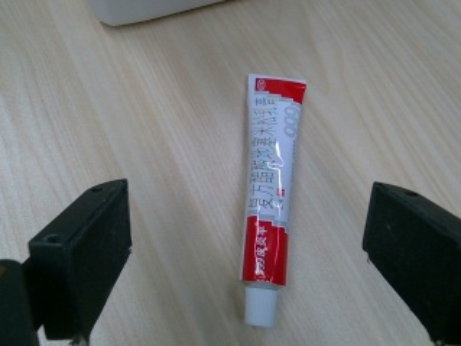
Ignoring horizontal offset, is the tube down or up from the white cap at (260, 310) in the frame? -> up
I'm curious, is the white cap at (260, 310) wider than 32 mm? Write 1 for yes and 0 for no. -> 0
